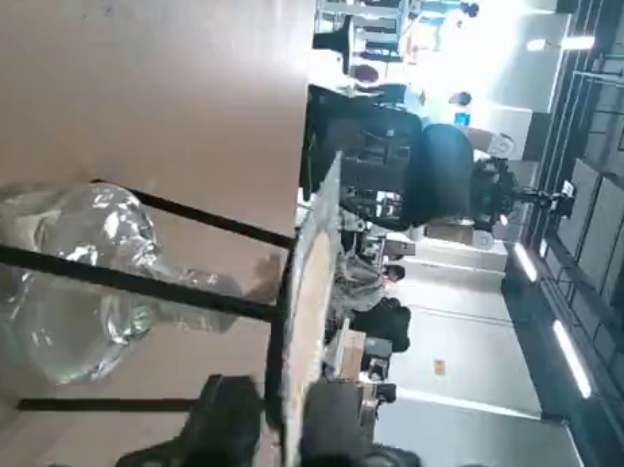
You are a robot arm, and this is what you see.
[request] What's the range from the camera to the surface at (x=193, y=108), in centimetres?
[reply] 37.8 cm.
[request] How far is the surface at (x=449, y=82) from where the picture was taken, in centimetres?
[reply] Approximately 568.8 cm.
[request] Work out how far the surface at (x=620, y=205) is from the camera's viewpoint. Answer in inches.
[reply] Looks like 197.6 in.
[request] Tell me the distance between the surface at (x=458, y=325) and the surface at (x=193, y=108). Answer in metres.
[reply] Just about 5.837 m.
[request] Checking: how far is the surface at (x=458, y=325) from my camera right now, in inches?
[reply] 229.7 in or so.
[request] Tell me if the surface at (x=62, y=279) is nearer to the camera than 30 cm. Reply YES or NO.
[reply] YES
